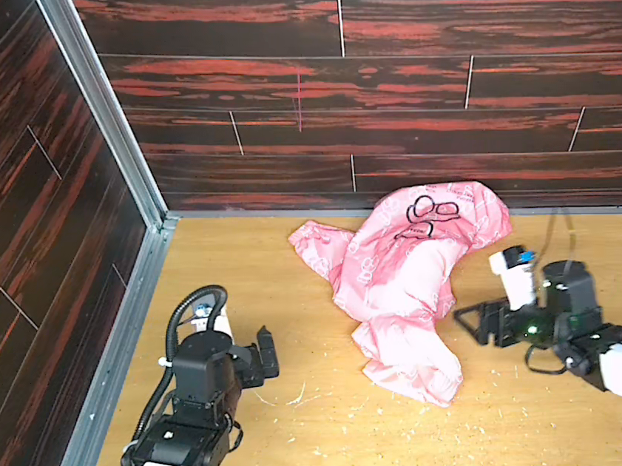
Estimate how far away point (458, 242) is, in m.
1.03
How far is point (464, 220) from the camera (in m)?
1.13
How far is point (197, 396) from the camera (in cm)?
60.3
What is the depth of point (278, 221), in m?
1.22
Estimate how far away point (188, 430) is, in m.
0.59
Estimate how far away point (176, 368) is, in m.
0.60
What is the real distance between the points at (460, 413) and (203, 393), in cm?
48.7
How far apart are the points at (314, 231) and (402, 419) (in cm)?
45.4
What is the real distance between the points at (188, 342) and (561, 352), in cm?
46.5
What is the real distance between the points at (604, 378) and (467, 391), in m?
0.33
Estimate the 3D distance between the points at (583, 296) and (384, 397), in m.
0.41
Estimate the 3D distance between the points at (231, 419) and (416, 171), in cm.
68.9
